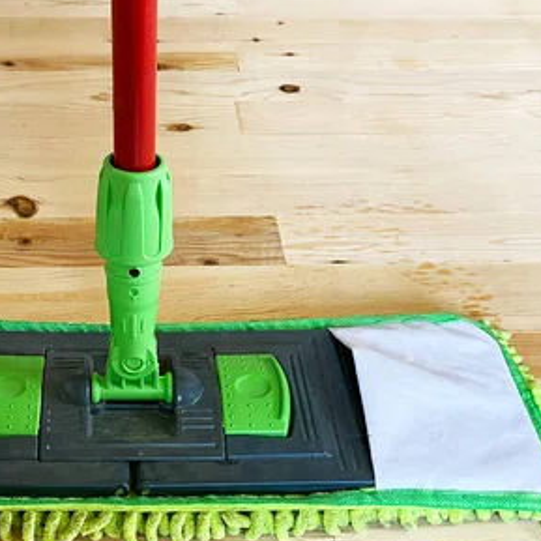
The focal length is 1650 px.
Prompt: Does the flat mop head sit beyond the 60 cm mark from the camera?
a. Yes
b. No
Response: a

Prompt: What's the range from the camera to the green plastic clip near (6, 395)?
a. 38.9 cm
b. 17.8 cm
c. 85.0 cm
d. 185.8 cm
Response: c

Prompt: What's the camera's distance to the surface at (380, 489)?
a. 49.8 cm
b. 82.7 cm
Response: b

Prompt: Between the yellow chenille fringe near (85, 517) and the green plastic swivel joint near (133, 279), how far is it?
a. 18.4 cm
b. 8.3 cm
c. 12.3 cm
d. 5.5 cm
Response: c

